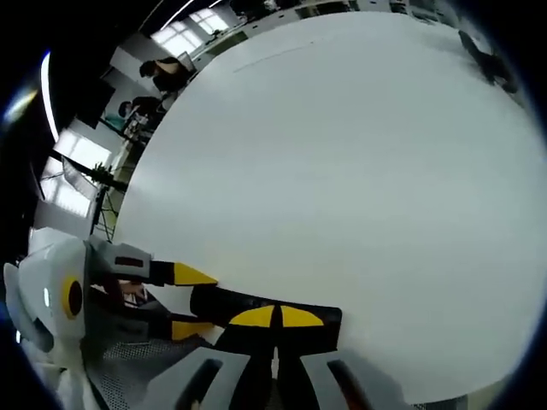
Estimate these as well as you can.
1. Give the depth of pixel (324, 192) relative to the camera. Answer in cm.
I'd estimate 14.9 cm.
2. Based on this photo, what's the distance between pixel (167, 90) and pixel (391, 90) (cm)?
The distance is about 215.5 cm.
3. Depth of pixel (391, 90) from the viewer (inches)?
5.6 in from the camera.
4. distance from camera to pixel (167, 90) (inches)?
52.1 in, roughly.
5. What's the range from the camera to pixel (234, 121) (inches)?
Depth: 10.1 in.
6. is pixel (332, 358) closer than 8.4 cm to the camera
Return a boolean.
true
